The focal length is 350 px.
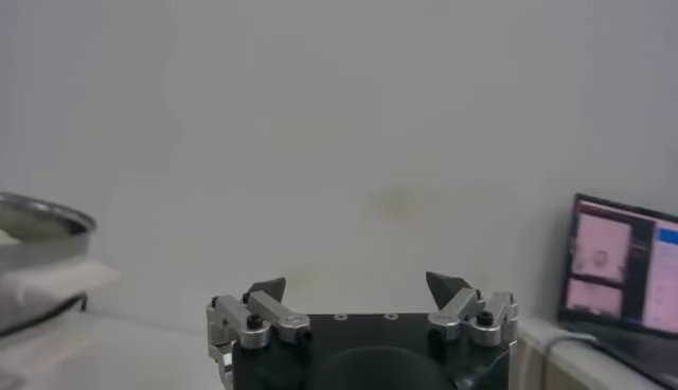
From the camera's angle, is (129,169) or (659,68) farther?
(659,68)

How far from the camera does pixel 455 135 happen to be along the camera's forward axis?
69.4 centimetres

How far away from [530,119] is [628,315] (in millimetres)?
423

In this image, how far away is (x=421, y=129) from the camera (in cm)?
68.7

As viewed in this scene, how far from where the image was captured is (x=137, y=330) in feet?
1.969

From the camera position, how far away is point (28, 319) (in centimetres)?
28.4

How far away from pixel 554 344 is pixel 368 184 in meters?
0.400

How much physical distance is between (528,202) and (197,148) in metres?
0.663

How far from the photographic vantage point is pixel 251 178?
66.0 cm

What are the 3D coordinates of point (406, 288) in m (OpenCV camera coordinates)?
(0.128, 0.173, 0.692)

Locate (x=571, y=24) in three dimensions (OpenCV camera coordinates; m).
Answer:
(0.473, -0.362, 0.710)

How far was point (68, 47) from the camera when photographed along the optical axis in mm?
628

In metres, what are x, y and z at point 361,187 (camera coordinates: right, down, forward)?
(0.039, -0.028, 0.679)

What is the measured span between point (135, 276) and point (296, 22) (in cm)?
56.0

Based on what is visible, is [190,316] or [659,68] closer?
[190,316]

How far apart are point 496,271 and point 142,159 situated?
2.376 feet

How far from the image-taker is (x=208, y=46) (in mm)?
651

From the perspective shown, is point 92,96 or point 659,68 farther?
point 659,68

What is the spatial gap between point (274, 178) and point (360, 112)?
0.208m

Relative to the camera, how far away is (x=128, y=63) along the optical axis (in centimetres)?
63.9

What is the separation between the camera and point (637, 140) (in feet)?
2.407
